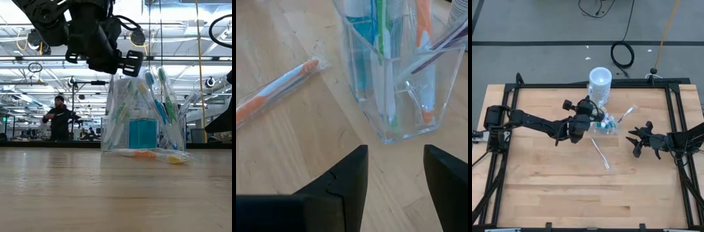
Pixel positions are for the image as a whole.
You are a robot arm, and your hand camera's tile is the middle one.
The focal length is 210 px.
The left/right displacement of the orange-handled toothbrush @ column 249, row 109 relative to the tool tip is 128 millimeters to the left.
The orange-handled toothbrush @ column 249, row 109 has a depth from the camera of 193 millimeters.
